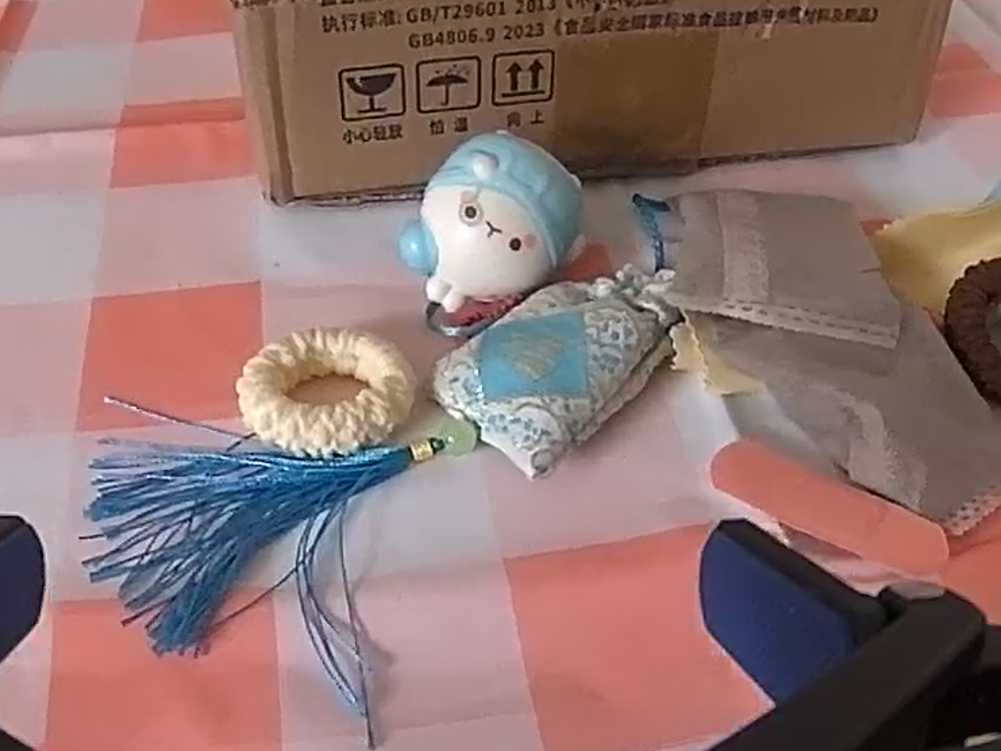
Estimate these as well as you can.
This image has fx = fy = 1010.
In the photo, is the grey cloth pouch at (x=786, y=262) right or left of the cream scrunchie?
right
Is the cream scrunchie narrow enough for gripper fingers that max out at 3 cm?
no
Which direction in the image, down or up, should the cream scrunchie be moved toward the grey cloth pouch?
up
